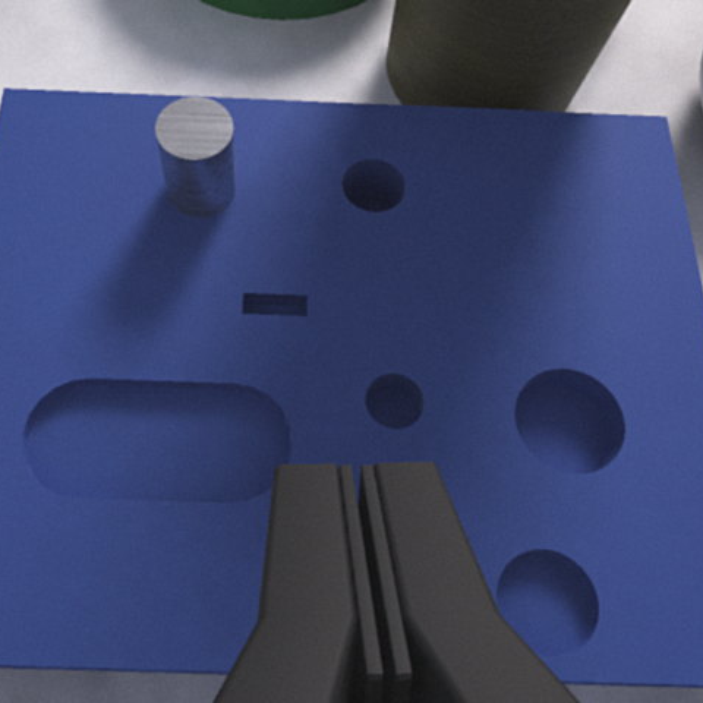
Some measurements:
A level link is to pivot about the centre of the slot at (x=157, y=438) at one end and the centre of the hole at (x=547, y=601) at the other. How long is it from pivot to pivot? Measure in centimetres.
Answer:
9.7
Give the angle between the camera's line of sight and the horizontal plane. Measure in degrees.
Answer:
66
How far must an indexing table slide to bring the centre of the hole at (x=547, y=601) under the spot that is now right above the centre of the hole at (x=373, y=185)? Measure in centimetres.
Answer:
11.6
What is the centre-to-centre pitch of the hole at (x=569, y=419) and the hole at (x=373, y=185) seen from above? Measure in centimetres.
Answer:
8.2
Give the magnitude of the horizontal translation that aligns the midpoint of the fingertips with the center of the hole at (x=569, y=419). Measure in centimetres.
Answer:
7.6
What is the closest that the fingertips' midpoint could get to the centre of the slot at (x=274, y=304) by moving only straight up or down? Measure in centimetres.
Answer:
7.1
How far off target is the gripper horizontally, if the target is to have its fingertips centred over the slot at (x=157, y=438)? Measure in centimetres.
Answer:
5.0
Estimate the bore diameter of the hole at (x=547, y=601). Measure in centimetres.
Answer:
2.3
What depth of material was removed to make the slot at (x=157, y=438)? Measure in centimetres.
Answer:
0.5
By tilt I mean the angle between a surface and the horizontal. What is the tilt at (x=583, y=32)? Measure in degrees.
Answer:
88
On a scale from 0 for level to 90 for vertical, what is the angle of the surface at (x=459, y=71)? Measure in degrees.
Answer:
88
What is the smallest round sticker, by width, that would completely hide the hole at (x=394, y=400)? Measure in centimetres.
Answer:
1.5
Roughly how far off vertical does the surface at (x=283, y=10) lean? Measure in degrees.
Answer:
0
